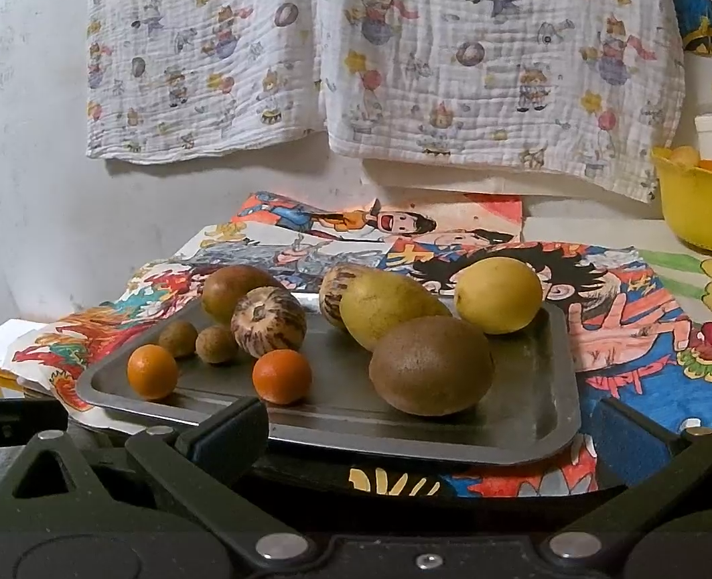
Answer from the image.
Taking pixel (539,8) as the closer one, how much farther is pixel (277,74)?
Roughly 0.135 m.
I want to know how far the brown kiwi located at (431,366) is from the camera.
Roughly 0.238 m.
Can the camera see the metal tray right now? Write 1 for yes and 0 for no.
1
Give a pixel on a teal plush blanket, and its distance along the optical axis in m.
Not in frame.
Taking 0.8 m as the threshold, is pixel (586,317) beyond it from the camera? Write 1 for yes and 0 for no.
0
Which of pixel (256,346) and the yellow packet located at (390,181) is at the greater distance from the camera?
Not in this picture.
